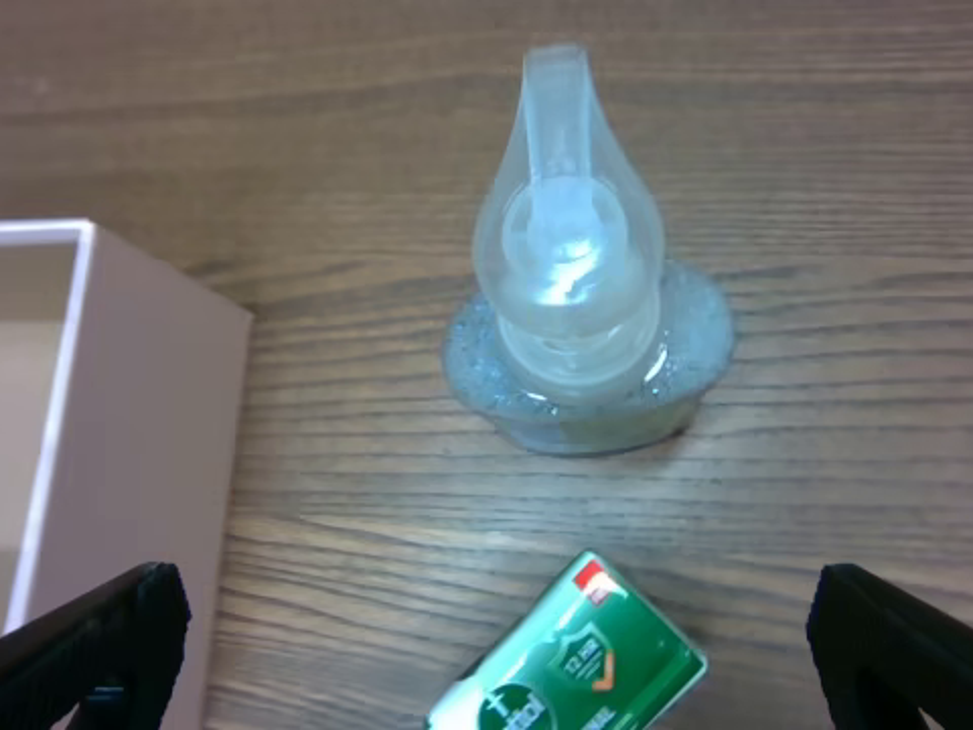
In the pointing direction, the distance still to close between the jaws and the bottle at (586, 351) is 74mm.
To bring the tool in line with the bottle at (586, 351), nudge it right.
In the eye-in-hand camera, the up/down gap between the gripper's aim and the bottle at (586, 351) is 8mm up.
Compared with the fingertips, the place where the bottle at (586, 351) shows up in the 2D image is higher.
